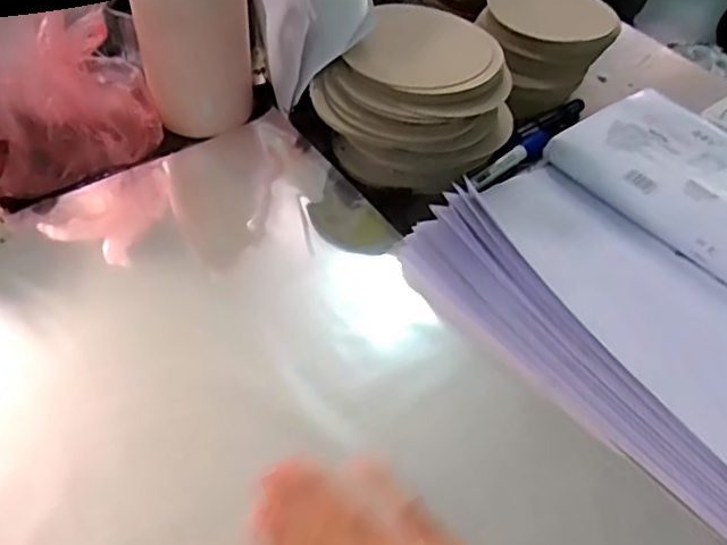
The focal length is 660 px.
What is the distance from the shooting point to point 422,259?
531mm

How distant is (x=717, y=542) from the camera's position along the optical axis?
41.7 centimetres

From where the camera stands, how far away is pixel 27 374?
46.4 cm

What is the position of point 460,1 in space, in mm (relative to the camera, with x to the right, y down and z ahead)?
(121, -339, 818)

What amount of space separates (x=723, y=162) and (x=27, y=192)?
62.8 centimetres

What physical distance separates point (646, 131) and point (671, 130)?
0.093 ft

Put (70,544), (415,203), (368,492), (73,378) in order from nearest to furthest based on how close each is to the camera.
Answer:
1. (368,492)
2. (70,544)
3. (73,378)
4. (415,203)

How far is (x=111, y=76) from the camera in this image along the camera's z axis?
0.64 metres

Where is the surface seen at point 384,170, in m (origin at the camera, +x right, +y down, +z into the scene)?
(0.019, -0.094, 0.606)

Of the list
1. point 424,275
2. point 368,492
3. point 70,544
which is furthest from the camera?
point 424,275

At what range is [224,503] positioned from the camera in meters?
0.42

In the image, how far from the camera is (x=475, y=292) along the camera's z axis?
1.649ft

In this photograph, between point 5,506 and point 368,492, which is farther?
point 5,506

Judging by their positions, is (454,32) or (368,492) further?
(454,32)

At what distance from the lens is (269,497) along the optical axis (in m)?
0.34

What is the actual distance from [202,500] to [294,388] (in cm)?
10.5

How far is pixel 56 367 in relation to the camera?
468 mm

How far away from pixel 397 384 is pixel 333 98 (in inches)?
9.85

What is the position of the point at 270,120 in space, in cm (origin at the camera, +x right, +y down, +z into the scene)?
(-9.3, -15.3, 66.4)

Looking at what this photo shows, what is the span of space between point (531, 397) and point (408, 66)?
29.9 cm

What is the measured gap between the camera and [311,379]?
496mm

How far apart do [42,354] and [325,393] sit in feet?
0.68
